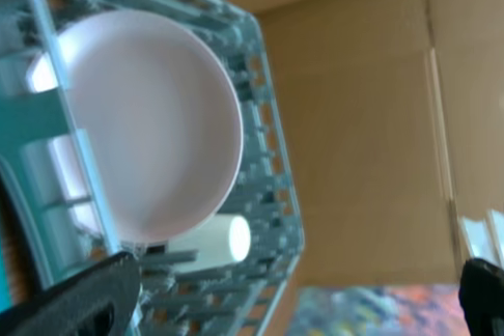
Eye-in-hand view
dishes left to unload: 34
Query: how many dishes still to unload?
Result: 34 dishes
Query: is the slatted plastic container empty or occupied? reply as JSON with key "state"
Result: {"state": "occupied"}
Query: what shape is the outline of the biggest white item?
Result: round
Query: Is the plate seen at <150, 128> leftward or rightward of the gripper?
Result: left
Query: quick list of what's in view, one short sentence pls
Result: A teal slatted plastic rack with a white dish and a smaller white cylindrical item in it, brown panels, and a blurry multicoloured surface.
